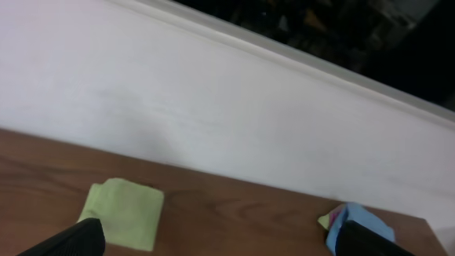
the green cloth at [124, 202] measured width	16 cm
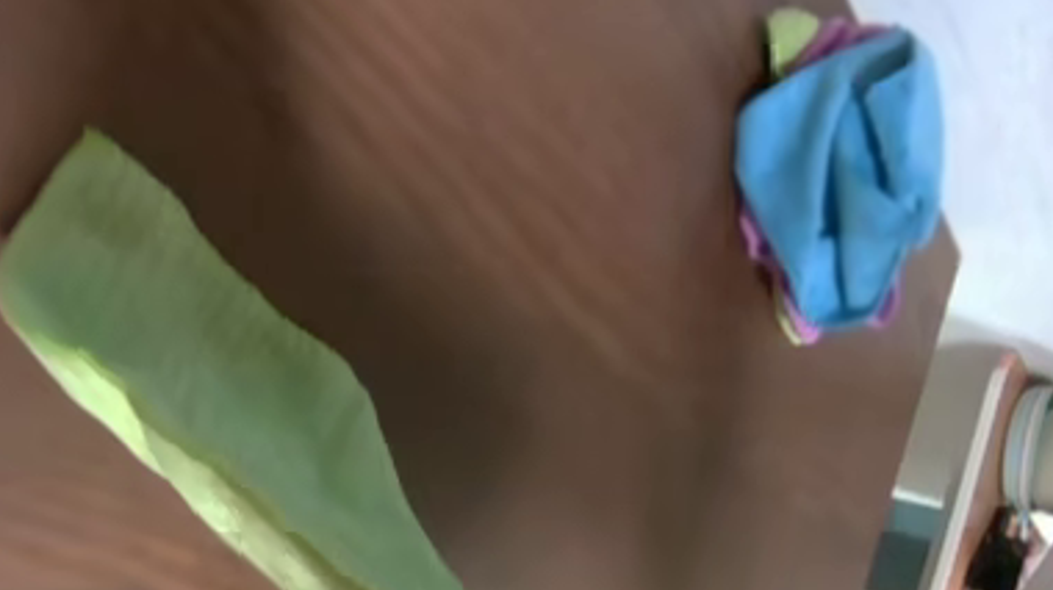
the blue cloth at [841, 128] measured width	13 cm
